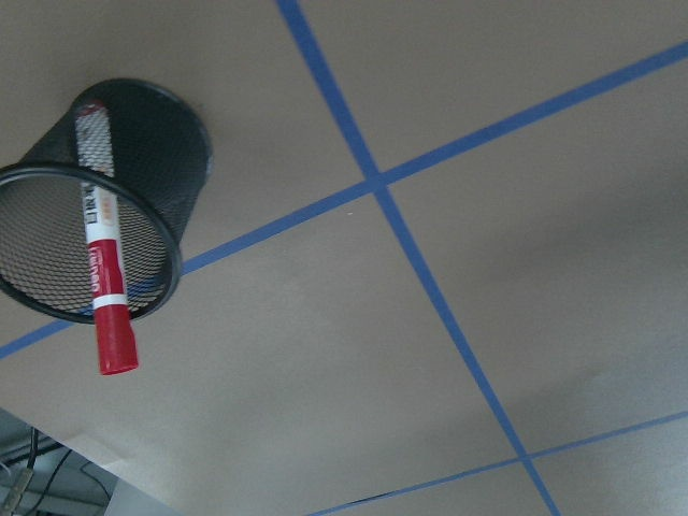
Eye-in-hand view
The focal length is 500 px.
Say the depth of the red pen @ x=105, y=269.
9.7 inches
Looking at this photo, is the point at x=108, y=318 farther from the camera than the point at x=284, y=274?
no
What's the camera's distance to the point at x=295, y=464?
21.8 inches
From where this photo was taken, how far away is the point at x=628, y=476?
24.2 inches
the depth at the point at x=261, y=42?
10.9 inches
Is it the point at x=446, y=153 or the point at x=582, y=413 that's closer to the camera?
the point at x=446, y=153
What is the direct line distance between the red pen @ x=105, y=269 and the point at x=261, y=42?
5.8 inches
